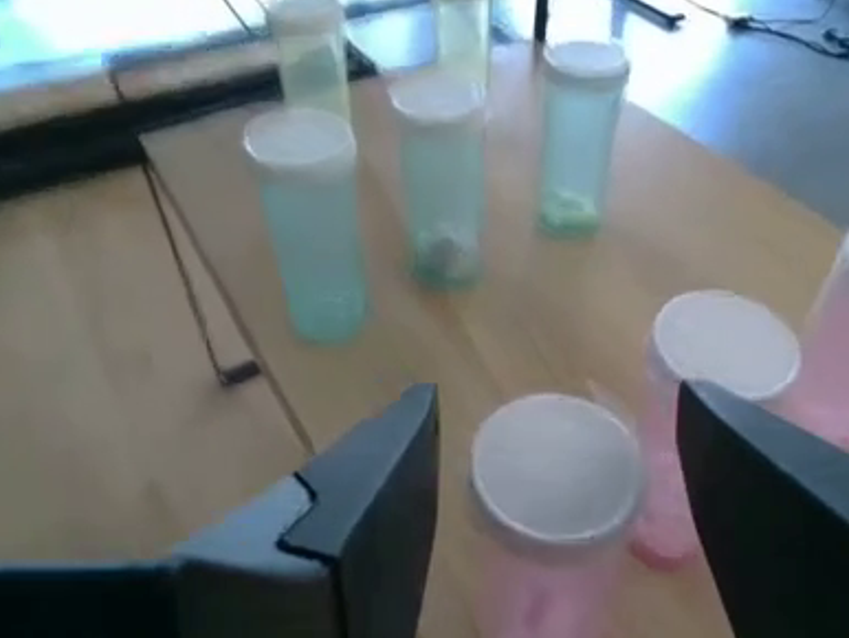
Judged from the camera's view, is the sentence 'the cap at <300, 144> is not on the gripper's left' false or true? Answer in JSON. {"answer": "false"}
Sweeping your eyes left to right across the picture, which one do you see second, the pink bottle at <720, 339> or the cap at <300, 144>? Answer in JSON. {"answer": "the pink bottle"}
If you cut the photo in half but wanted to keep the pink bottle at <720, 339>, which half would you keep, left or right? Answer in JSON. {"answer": "right"}
